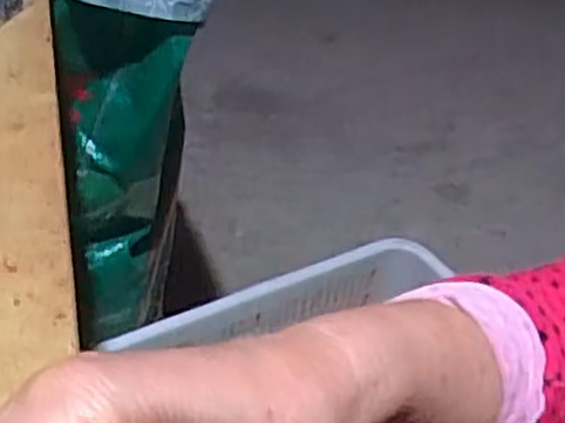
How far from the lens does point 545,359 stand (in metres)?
0.315

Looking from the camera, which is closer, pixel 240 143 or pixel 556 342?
pixel 556 342

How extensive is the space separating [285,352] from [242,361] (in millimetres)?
16

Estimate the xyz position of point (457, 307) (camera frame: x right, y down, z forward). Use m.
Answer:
(0.062, 0.034, 0.303)

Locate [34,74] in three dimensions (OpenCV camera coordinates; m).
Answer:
(-0.168, -0.094, 0.536)

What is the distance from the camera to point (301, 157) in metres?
1.722

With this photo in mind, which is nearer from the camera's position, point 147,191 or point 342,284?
point 147,191

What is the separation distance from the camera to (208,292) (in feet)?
4.833

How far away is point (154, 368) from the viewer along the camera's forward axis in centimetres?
20.4

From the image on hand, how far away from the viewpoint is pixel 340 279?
109.4 centimetres

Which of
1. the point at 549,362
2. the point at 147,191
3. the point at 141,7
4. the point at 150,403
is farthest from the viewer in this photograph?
the point at 147,191

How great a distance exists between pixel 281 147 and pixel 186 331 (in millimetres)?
851

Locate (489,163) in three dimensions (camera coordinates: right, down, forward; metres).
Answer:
(0.423, -0.100, 1.768)

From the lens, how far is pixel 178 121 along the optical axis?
1.062 meters

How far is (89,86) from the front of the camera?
781 mm

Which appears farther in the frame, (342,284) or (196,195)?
(196,195)

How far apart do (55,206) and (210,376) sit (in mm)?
263

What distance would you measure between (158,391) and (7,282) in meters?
0.228

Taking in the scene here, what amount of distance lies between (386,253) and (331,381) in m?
0.879

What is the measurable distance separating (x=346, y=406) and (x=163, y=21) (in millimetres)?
550

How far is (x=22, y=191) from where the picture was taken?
1.465ft

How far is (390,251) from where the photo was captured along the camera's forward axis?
3.617 ft

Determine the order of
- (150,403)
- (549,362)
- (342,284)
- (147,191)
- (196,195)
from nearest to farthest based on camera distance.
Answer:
(150,403)
(549,362)
(147,191)
(342,284)
(196,195)
